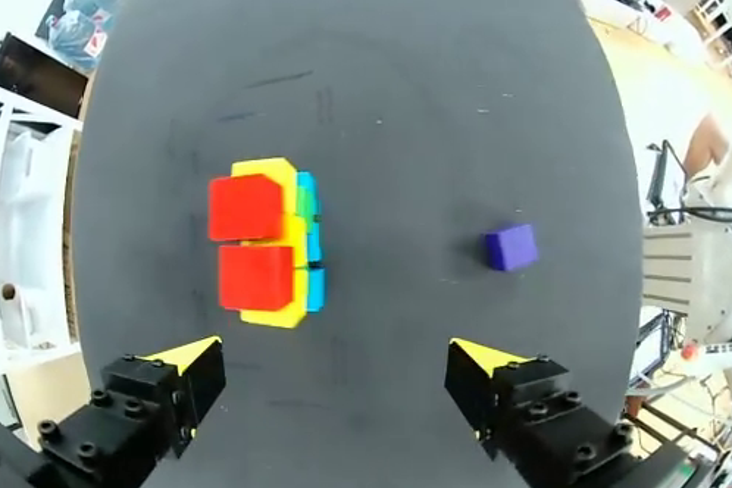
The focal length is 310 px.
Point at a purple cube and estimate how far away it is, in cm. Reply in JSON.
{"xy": [510, 246], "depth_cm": 20.2}
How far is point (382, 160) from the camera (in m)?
0.25
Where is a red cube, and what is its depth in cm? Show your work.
Location: (246, 205)
Edge pixels: (245, 175), (245, 238)
Span in the image = 238 − 175 = 63 px
Physical span ≈ 2.9 cm
Depth = focal length × physical span / span in the image = 310 × 2.9 / 63 = 14.3 cm
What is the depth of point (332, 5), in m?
0.27
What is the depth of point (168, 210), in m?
0.28
